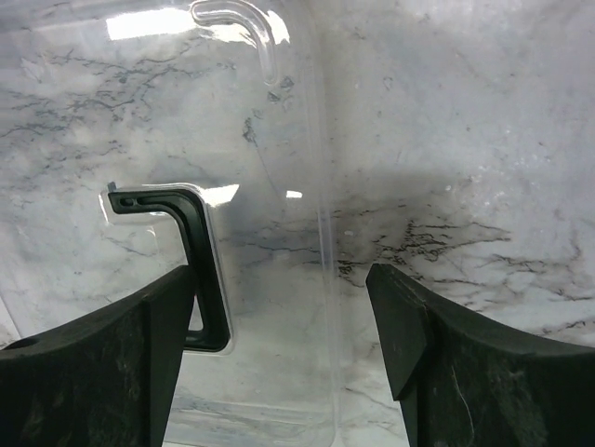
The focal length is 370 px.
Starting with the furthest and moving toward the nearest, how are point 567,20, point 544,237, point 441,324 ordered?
point 544,237
point 567,20
point 441,324

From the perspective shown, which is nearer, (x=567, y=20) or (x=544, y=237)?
(x=567, y=20)

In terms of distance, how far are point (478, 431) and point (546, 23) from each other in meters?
0.120

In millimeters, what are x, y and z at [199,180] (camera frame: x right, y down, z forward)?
(-43, -20, 159)

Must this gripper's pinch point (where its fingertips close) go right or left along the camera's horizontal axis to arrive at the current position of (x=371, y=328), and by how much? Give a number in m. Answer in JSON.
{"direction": "right", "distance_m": 0.041}

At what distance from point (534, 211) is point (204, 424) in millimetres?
215

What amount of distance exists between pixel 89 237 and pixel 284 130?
11.7 centimetres

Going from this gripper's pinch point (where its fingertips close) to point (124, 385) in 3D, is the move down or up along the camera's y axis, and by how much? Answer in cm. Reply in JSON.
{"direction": "down", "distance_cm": 2.0}

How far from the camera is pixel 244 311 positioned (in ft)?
0.601

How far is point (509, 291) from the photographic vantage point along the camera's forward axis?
15.1 centimetres

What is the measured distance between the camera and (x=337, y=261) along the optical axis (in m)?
0.162

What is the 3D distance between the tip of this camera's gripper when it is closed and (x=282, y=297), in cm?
3.1

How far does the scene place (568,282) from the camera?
0.145 meters

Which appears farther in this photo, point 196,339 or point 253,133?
point 196,339

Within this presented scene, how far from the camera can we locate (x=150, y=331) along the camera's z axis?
10.2 cm

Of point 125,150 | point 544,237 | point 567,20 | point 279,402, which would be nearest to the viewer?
point 567,20

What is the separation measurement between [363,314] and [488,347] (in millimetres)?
109

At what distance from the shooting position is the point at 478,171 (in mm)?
135

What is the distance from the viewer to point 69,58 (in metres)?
0.149

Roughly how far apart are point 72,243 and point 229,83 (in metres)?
0.121

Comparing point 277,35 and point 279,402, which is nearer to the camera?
point 277,35

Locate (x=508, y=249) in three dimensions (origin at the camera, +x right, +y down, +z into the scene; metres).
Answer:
(0.083, 0.009, 0.144)

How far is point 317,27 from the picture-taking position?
0.416 feet

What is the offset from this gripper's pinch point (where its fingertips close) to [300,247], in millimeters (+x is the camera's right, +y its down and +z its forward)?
(7, -8, 13)

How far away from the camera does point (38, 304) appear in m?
0.213

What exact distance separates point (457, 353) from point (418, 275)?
0.085 meters

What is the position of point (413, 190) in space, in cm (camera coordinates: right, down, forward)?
(4.4, -1.4, 14.2)
